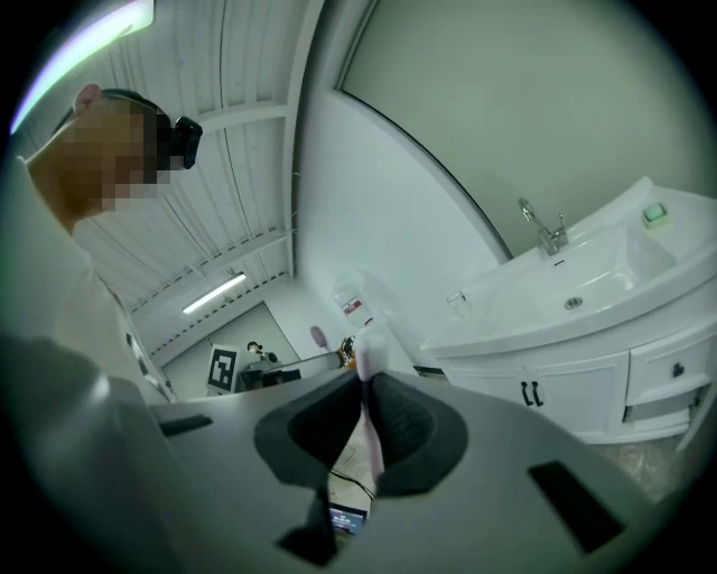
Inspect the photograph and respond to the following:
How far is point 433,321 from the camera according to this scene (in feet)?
4.13

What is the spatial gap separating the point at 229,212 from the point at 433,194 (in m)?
2.31

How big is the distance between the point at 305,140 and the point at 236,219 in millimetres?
1378

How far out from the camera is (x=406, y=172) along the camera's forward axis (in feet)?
2.75

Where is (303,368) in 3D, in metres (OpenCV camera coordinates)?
(-0.077, 0.108, 0.199)

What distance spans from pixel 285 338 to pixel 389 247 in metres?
3.71

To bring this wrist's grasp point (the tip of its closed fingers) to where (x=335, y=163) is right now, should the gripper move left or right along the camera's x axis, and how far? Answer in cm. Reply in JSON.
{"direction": "left", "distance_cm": 21.8}

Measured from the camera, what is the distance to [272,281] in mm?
4131

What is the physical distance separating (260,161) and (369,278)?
5.815ft

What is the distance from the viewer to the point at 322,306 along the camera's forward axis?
3.88m

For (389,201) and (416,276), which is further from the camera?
(416,276)

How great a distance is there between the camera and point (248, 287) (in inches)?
145.83

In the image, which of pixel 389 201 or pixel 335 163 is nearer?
pixel 389 201

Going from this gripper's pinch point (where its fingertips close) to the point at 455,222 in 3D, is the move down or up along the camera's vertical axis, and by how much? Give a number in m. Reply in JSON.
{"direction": "up", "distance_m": 0.368}

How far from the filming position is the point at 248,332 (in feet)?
12.05

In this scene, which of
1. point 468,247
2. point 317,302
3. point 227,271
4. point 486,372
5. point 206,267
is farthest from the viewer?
point 317,302

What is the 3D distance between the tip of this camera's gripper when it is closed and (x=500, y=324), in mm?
537

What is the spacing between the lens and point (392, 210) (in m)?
1.05

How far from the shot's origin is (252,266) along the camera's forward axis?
3119 mm

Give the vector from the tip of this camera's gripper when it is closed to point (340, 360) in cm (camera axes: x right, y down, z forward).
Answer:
(-2.3, 4.9, 10.8)

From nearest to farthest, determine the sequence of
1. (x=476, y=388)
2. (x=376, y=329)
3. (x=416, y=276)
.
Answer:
(x=476, y=388)
(x=416, y=276)
(x=376, y=329)

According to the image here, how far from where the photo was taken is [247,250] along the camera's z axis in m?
2.39

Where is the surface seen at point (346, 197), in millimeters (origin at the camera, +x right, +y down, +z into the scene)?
(-135, -733, 1348)

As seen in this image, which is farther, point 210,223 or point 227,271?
point 227,271

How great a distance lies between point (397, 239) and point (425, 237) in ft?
0.76

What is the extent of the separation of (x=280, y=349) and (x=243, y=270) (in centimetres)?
203.9

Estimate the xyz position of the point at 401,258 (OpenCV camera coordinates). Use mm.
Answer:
(283, -187, 1207)
